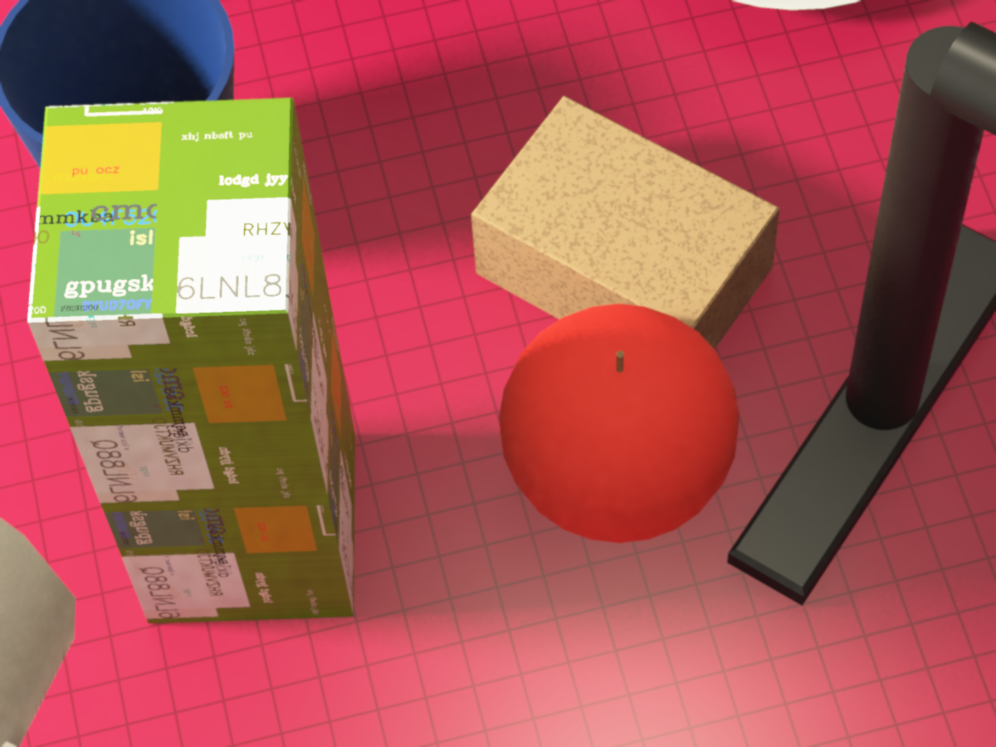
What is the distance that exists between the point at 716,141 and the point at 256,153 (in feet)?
0.952

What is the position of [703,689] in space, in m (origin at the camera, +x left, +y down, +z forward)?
(-0.069, 0.106, 0.840)

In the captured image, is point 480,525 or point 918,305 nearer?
point 918,305

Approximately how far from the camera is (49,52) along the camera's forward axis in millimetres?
894

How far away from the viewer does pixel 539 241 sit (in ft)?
2.884

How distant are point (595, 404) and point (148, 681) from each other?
182 mm

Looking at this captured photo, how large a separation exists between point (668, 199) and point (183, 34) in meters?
0.185

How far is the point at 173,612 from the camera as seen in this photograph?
33.49 inches

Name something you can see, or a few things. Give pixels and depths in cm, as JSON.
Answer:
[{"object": "box", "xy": [199, 353], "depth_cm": 69.5}]

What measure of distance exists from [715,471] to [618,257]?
9.2 centimetres

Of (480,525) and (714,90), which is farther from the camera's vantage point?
(714,90)

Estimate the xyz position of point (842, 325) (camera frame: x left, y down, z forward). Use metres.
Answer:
(-0.125, -0.017, 0.907)

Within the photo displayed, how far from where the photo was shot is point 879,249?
2.566ft

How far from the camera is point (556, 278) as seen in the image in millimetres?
887

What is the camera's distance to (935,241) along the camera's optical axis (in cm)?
76.4

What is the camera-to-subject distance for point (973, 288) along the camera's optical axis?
89.8cm

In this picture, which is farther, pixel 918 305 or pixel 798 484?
pixel 798 484

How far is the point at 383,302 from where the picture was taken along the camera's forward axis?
918 millimetres
